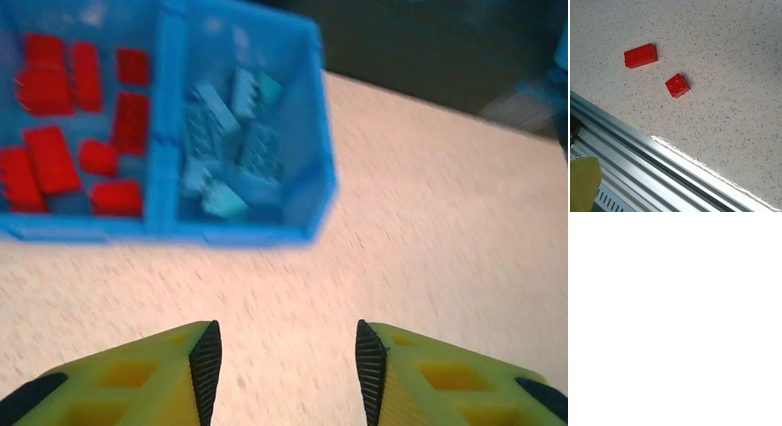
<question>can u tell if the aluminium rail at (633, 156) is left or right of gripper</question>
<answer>Left.</answer>
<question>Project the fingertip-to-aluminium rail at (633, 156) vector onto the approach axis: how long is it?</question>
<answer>21.6 centimeters.</answer>
